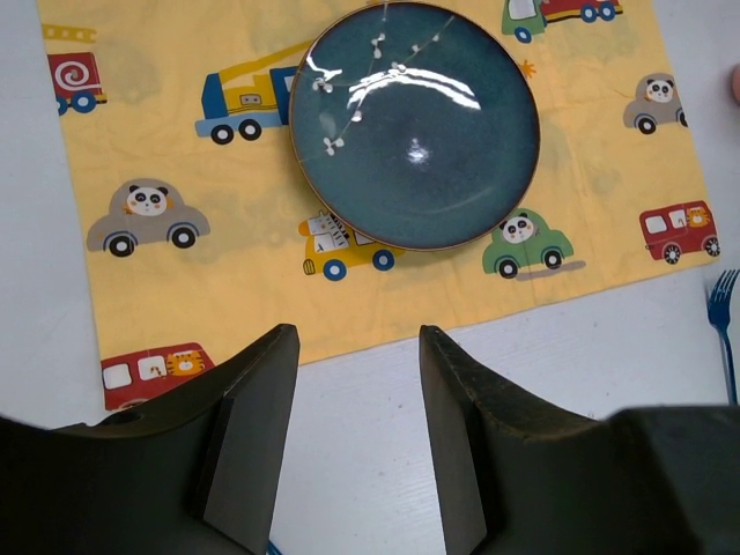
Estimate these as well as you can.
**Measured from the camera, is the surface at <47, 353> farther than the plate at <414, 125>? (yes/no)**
no

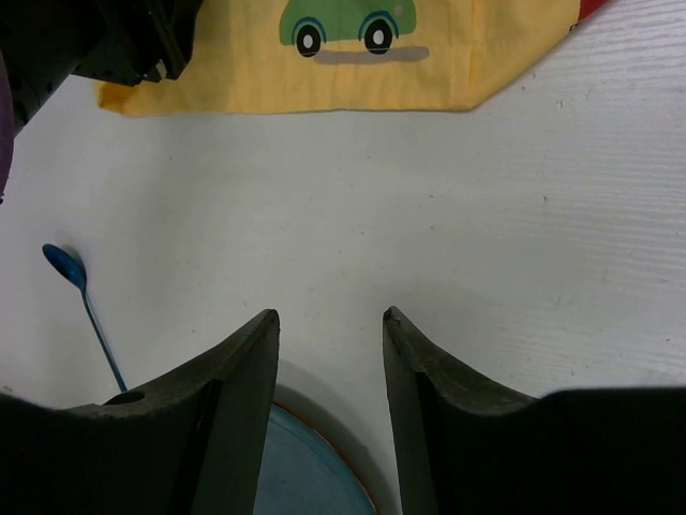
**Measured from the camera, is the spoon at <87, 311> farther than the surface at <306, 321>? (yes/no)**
yes

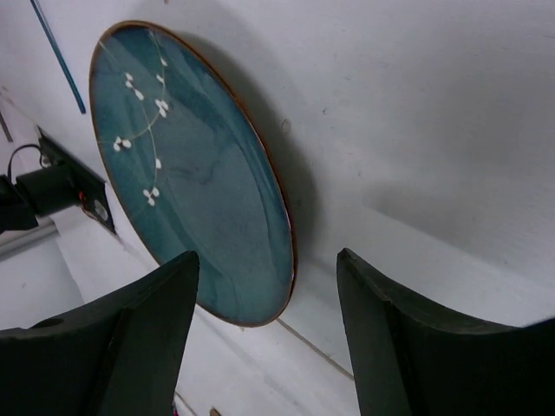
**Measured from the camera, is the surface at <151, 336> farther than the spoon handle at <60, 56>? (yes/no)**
no

